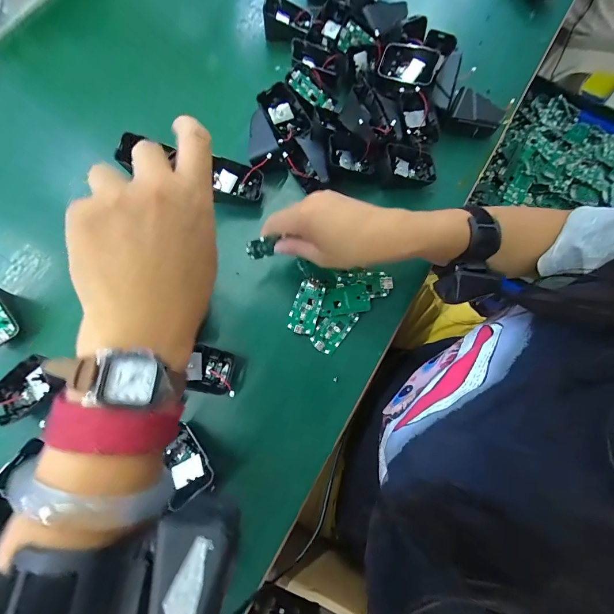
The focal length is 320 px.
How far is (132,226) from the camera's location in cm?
15.8

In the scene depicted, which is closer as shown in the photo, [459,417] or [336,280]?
[459,417]

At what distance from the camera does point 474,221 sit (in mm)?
303

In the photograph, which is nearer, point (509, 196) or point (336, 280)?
point (336, 280)

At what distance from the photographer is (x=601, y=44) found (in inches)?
35.22

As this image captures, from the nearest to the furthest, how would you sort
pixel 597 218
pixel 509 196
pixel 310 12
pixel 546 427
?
pixel 546 427 → pixel 597 218 → pixel 310 12 → pixel 509 196

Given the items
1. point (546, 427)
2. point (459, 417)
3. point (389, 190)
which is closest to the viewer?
point (546, 427)

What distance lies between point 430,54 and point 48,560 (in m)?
0.562

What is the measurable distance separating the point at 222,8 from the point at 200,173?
34.86 inches

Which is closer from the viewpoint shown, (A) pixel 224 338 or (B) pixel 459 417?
(B) pixel 459 417

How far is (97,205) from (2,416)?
0.949ft

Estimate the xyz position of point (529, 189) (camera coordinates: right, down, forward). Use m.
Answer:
(0.437, -0.232, 0.631)

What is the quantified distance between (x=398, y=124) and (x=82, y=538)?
454 millimetres

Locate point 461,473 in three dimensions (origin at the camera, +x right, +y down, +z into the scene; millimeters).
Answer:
(88, 95, 184)

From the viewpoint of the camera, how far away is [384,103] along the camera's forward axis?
398 mm

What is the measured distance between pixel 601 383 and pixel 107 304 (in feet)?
0.821

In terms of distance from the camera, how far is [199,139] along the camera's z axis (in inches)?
7.04

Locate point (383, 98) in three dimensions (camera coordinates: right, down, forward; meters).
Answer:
(0.096, -0.260, 0.401)

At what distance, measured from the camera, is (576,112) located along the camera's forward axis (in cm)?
67.3

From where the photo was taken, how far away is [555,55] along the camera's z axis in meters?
0.892

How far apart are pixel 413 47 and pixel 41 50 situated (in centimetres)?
63.4

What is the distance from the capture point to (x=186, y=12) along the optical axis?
0.765m

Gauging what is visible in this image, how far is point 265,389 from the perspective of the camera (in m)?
0.361
